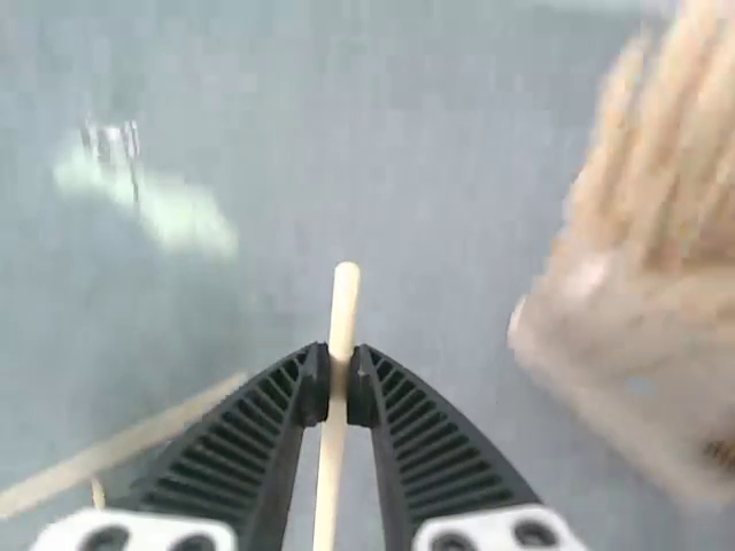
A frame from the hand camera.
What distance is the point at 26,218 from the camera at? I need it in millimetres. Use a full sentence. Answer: The z-distance from the camera to the point at 26,218 is 361 millimetres.
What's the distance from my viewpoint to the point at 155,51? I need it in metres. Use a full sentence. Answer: In this image, the depth of the point at 155,51 is roughly 0.385 metres.
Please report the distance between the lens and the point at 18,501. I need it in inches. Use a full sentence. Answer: In camera coordinates, the point at 18,501 has a depth of 12.0 inches.
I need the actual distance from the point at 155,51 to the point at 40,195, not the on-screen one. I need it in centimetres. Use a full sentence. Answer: Going straight from the point at 155,51 to the point at 40,195 covers 13.3 centimetres.
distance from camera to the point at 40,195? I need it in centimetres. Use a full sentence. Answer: The camera sees the point at 40,195 at a depth of 36.5 centimetres.
